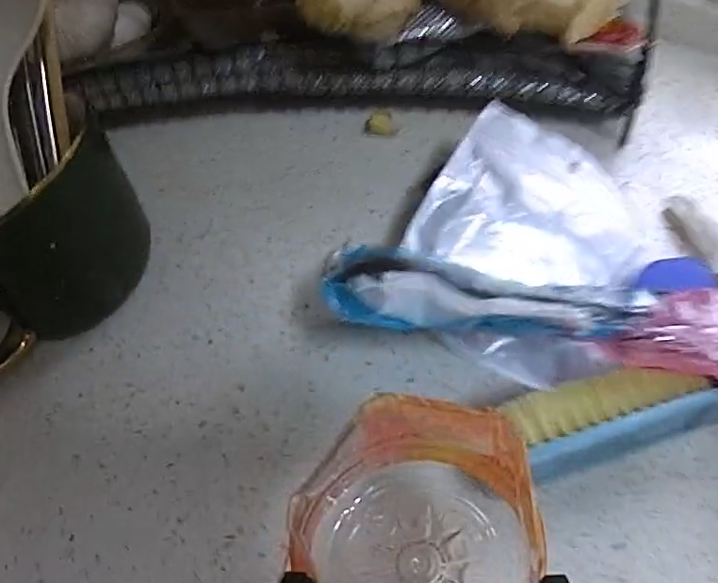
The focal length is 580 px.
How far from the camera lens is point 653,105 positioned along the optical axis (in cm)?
31.2

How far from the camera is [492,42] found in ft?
0.99

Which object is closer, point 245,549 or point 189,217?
point 245,549

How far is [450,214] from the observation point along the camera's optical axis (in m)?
0.26

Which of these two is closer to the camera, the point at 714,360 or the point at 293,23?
the point at 714,360

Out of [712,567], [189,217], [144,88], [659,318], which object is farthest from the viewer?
[144,88]

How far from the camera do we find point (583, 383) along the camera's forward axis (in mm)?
203

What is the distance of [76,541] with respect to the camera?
0.19 meters

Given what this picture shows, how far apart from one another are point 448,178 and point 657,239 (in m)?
0.11

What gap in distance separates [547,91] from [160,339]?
25.2cm

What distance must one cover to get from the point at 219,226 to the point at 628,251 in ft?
0.64

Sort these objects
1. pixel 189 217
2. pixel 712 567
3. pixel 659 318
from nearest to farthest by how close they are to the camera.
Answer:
pixel 712 567 < pixel 659 318 < pixel 189 217

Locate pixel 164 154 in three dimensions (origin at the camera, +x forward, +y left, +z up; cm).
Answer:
(31.0, 11.0, 8.2)

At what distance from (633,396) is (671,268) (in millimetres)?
78

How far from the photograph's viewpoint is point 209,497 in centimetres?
19.8

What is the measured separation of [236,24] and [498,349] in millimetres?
252

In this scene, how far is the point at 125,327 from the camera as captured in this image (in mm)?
247

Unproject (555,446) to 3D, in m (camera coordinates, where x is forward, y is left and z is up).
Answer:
(0.188, -0.069, -0.053)

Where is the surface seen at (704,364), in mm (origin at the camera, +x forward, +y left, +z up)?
(193, -133, -22)

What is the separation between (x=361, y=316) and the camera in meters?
0.23

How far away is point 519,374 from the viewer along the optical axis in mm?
222

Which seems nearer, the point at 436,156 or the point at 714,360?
the point at 714,360

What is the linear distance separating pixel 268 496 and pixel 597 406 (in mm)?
126
